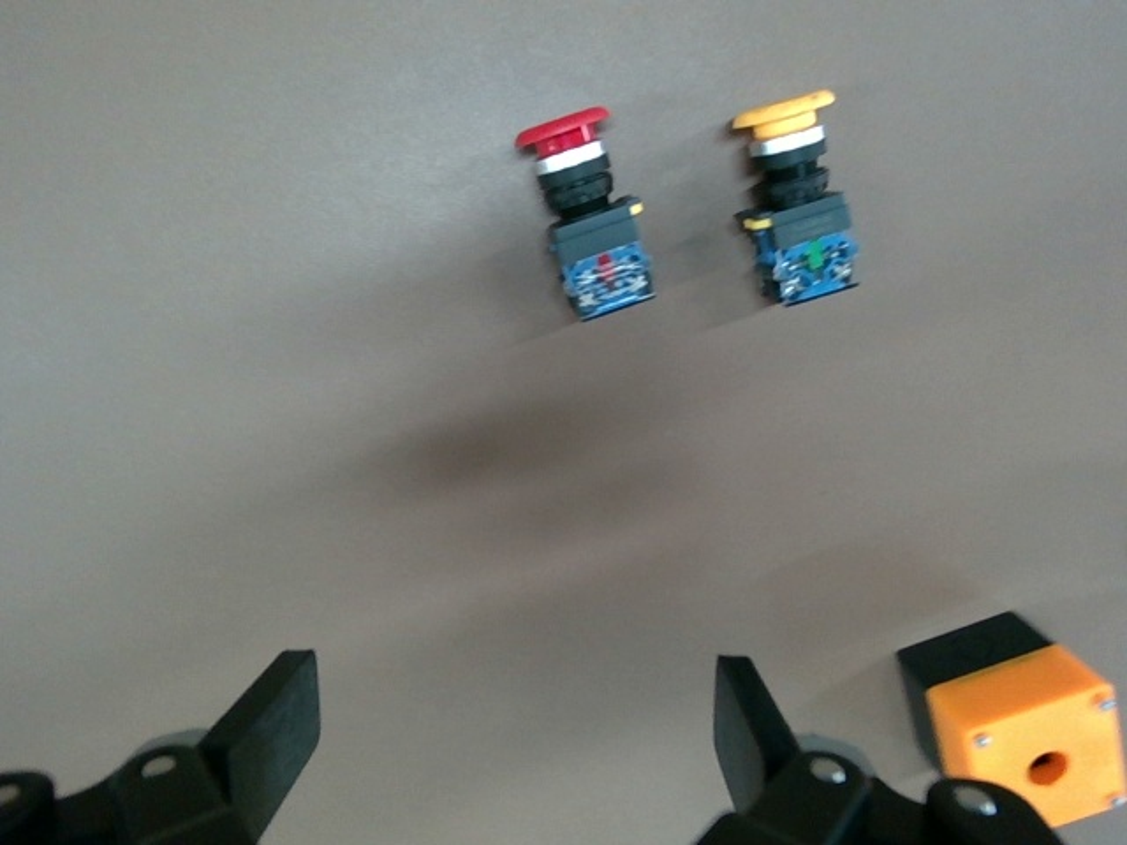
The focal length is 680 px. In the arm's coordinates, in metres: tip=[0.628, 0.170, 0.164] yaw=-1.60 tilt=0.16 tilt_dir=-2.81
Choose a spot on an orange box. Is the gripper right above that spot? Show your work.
Orange box: at (1022, 713)
Spot straight below the gripper: (520, 456)
Gap right in the picture ≈ 0.235 m
Gap up in the picture ≈ -0.117 m
Picture right, in the arm's axes = (cos(yaw), sin(yaw)) = (cos(-1.60), sin(-1.60)) = (-0.029, -1.000)
Picture up, in the arm's axes = (-sin(yaw), cos(yaw)) = (1.000, -0.029)
Move = gap right × picture right + gap up × picture up = 0.235 × (-0.029, -1.000) + (-0.117) × (1.000, -0.029) = (-0.124, -0.232) m
Goal = tip + move = (0.628, 0.170) + (-0.124, -0.232) = (0.504, -0.062) m
Distance to move = √((-0.124)² + (-0.232)²) = 0.263 m
Lined up (within 0.02 m)? 0.263 ≥ 0.02, so no
